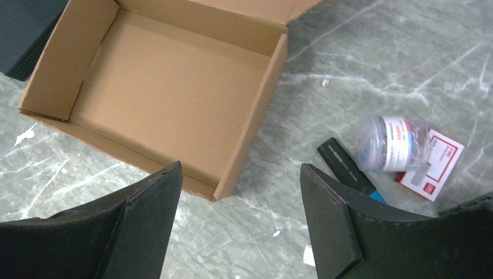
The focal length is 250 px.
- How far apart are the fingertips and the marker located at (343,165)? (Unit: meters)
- ~0.167 m
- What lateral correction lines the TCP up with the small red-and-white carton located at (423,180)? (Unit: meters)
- right: 0.187 m
